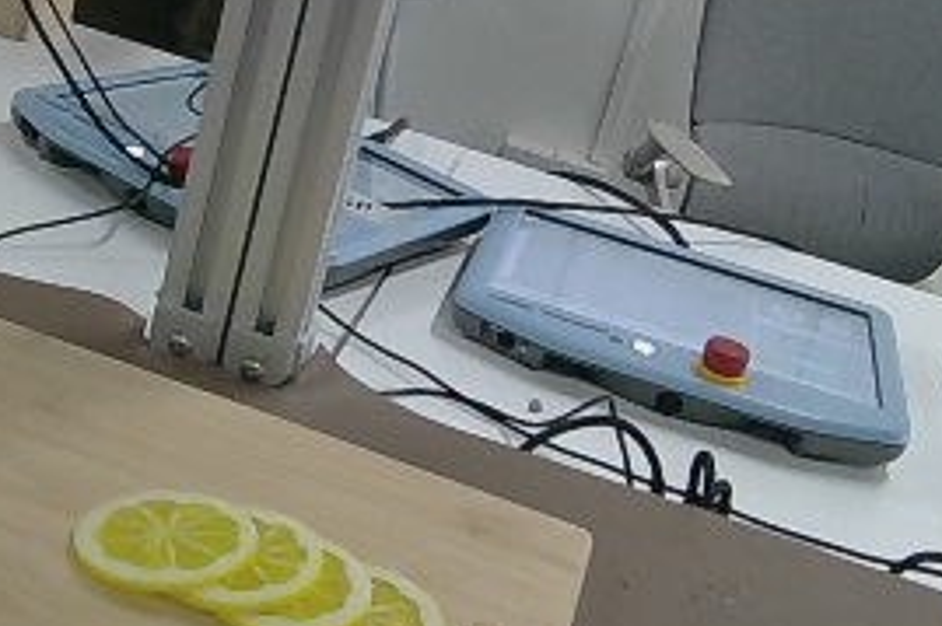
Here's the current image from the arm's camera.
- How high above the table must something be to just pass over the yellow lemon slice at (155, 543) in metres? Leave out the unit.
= 0.031
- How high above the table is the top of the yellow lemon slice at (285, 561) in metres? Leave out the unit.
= 0.030
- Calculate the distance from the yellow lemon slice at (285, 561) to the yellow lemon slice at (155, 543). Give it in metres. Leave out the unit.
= 0.042
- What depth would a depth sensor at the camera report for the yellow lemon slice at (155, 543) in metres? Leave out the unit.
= 0.526
